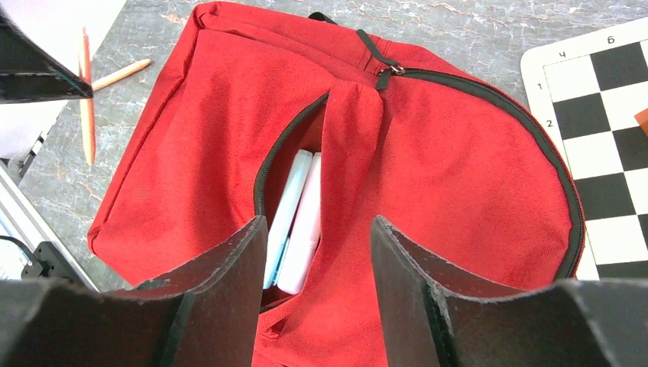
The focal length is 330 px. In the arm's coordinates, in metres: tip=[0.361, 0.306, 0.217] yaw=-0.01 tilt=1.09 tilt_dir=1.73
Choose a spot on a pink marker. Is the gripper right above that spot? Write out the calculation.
Pink marker: pixel (304, 235)
Where the gripper would land: (383, 234)
Offset right in the image ≈ -0.049 m
Offset up in the image ≈ -0.002 m
Image right, in the arm's axes = (cos(yaw), sin(yaw)) = (cos(-0.01), sin(-0.01)) = (1.000, -0.010)
Image up, in the arm's axes = (-sin(yaw), cos(yaw)) = (0.010, 1.000)
Move = offset right × image right + offset up × image up = -0.049 × (1.000, -0.010) + (-0.002) × (0.010, 1.000) = (-0.049, -0.002) m
New position = tip + move = (0.361, 0.306) + (-0.049, -0.002) = (0.312, 0.304) m
Length of the move = √((-0.049)² + (-0.002)²) = 0.049 m
Lined up (within 0.02 m)? 0.049 ≥ 0.02, so no
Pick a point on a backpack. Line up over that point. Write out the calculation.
Backpack: pixel (280, 83)
Where the gripper would land: (383, 234)
Offset right in the image ≈ -0.062 m
Offset up in the image ≈ 0.119 m
Image right, in the arm's axes = (cos(yaw), sin(yaw)) = (cos(-0.01), sin(-0.01)) = (1.000, -0.010)
Image up, in the arm's axes = (-sin(yaw), cos(yaw)) = (0.010, 1.000)
Move = offset right × image right + offset up × image up = -0.062 × (1.000, -0.010) + 0.119 × (0.010, 1.000) = (-0.061, 0.120) m
New position = tip + move = (0.361, 0.306) + (-0.061, 0.120) = (0.300, 0.426) m
Length of the move = √((-0.061)² + 0.120²) = 0.135 m
Lined up before the move (within 0.02 m)? 0.135 ≥ 0.02, so no
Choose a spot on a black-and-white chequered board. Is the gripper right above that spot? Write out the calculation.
Black-and-white chequered board: pixel (584, 72)
Where the gripper would land: (383, 234)
Offset right in the image ≈ 0.190 m
Offset up in the image ≈ 0.144 m
Image right, in the arm's axes = (cos(yaw), sin(yaw)) = (cos(-0.01), sin(-0.01)) = (1.000, -0.010)
Image up, in the arm's axes = (-sin(yaw), cos(yaw)) = (0.010, 1.000)
Move = offset right × image right + offset up × image up = 0.190 × (1.000, -0.010) + 0.144 × (0.010, 1.000) = (0.191, 0.142) m
New position = tip + move = (0.361, 0.306) + (0.191, 0.142) = (0.552, 0.448) m
Length of the move = √(0.191² + 0.142²) = 0.238 m
Lined up (within 0.02 m)? 0.238 ≥ 0.02, so no
